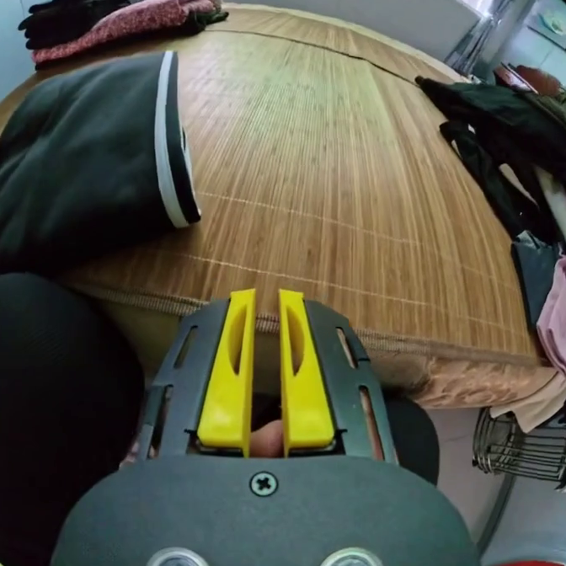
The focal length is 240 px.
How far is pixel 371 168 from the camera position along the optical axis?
0.32 m

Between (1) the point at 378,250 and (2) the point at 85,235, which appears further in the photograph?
(1) the point at 378,250

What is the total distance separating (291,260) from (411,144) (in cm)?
37.7

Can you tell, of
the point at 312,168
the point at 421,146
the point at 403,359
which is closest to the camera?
the point at 403,359

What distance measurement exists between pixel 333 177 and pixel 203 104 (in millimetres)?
253

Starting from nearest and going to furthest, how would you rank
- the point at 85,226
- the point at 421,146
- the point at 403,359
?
the point at 85,226 < the point at 403,359 < the point at 421,146

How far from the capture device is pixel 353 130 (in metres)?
0.35

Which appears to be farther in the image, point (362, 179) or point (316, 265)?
point (362, 179)

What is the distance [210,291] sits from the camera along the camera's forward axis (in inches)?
8.17

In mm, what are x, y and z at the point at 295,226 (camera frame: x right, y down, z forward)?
(13, -60, 251)

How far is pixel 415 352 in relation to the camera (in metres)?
0.23

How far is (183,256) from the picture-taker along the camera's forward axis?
217 millimetres

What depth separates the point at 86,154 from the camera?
17.1cm

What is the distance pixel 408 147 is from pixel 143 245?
1.509 feet

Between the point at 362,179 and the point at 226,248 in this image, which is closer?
the point at 226,248

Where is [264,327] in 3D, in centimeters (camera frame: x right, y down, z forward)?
(-1.7, 3.9, 20.5)

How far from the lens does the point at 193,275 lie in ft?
0.69

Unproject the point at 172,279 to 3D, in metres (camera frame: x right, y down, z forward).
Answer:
(-0.104, -0.005, 0.206)

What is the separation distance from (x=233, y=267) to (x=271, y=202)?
91 mm

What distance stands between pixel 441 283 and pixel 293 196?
21.3 centimetres

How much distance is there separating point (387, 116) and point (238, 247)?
17.76 inches

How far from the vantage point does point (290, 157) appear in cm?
29.4

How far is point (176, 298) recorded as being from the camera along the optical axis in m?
0.20
